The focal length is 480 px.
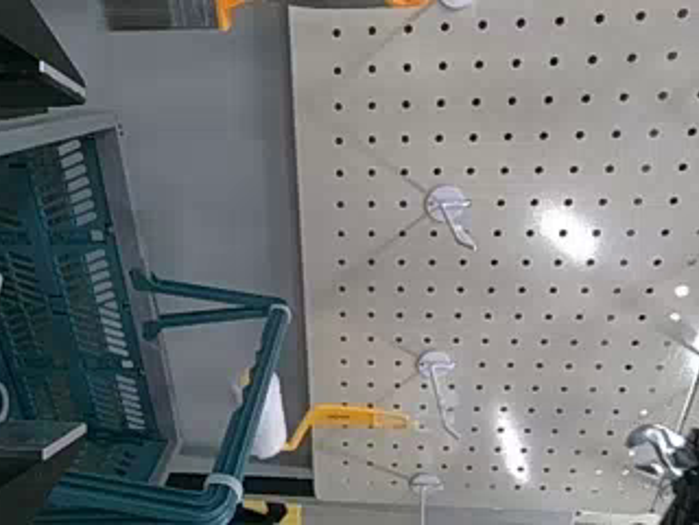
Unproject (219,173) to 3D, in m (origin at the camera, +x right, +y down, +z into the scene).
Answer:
(-0.132, -0.090, 0.471)

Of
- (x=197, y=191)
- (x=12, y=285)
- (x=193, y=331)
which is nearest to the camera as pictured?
(x=12, y=285)

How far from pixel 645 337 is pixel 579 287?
3.53 inches

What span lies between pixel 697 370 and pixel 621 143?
25.5 cm

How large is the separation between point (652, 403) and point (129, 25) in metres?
0.598

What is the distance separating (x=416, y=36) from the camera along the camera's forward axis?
0.390 meters

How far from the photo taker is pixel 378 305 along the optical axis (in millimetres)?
484

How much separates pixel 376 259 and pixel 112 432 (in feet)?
0.976

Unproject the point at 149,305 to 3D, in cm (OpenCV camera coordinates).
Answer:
(-16.1, 3.4, 36.7)

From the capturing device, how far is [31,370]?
15.83 inches

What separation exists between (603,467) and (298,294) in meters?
0.397

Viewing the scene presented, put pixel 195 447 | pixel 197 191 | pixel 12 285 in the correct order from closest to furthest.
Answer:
pixel 12 285 < pixel 197 191 < pixel 195 447

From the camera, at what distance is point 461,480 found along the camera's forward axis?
570 millimetres

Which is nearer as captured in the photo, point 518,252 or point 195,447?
point 518,252

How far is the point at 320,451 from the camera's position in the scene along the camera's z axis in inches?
22.13

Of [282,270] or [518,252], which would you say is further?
[282,270]

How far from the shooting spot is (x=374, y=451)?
55.8 centimetres

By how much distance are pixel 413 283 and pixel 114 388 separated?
11.57 inches

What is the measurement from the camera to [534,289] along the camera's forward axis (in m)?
0.471

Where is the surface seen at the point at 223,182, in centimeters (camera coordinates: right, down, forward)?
(-12.8, -8.1, 47.4)

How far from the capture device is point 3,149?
0.208 metres

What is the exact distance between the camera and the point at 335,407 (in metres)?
0.436

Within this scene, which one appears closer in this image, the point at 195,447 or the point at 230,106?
the point at 230,106
